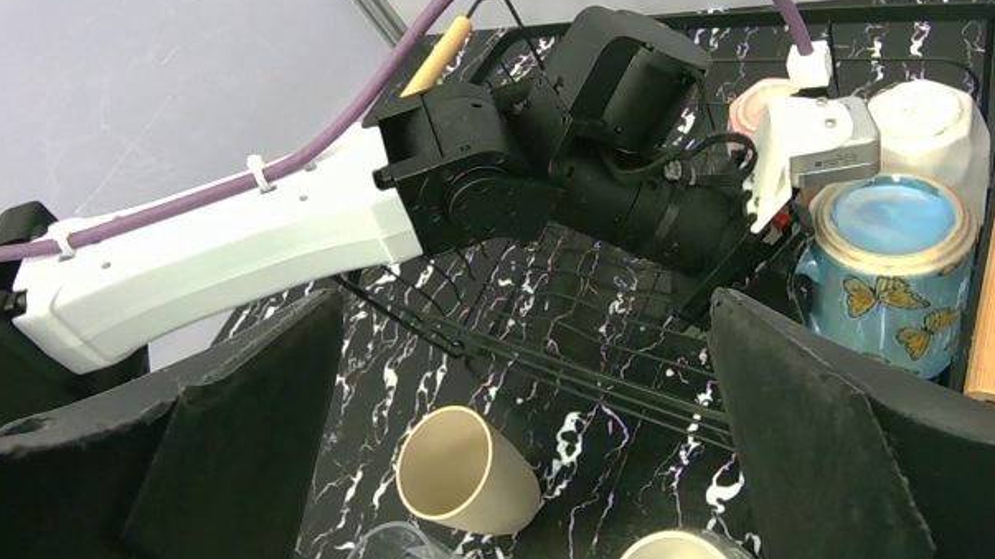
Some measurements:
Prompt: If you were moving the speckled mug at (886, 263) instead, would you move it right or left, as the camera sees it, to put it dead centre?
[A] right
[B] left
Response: B

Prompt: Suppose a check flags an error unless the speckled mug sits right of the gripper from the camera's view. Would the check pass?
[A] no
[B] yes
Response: B

